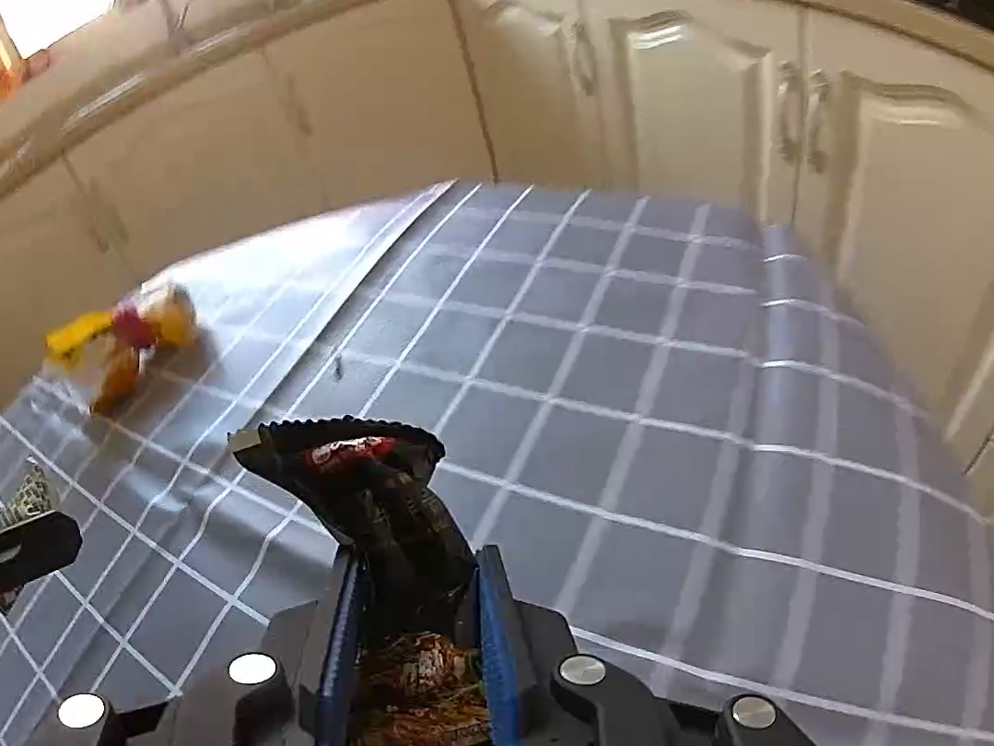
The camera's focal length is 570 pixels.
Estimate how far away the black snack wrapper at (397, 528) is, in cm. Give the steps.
Real size ≈ 5.0 cm
Edge pixels: (315, 420), (458, 609)
Size in pixels = √((458 - 315)² + (609 - 420)²) = 237 px
Depth = focal length · real size / size in pixels = 570 · 5.0 / 237 = 12.0 cm
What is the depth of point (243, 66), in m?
0.909
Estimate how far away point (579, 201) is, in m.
0.285
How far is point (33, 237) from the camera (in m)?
0.887
